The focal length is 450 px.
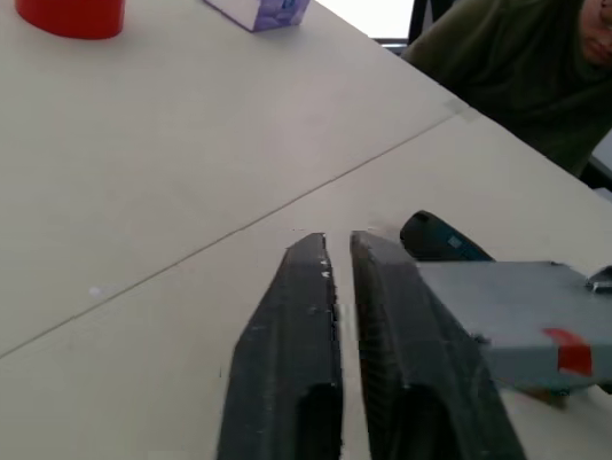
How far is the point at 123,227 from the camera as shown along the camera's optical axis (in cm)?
28.6

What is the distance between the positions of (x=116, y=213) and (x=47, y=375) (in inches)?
4.49

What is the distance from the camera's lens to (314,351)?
0.064 meters

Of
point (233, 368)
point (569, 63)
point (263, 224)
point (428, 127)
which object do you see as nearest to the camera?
point (233, 368)

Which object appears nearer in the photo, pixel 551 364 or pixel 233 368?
pixel 233 368

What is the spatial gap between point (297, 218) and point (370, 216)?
72 mm

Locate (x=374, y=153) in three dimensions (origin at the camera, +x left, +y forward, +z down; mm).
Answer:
(-71, 468, -80)

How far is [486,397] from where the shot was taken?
2.39 inches

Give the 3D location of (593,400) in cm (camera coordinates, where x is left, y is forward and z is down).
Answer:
(-20.1, 32.2, 11.9)

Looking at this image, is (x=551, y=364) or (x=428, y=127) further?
(x=428, y=127)

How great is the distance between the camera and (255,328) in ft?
0.226

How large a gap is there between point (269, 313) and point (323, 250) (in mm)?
21

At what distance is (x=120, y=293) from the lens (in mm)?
254

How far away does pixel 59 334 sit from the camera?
22.5cm

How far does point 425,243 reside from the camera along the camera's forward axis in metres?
0.351

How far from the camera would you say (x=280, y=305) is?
0.237 ft

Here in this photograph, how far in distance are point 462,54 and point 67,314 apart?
853 mm

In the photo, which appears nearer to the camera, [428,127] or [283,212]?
[283,212]

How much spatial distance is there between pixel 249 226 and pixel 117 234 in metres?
0.090

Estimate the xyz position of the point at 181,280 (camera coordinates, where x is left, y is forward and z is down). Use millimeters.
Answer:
(75, 274, 30)

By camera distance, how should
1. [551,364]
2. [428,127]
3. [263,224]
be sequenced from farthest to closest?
[428,127] → [263,224] → [551,364]

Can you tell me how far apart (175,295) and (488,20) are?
0.829 meters

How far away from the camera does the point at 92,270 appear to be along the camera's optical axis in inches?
10.13
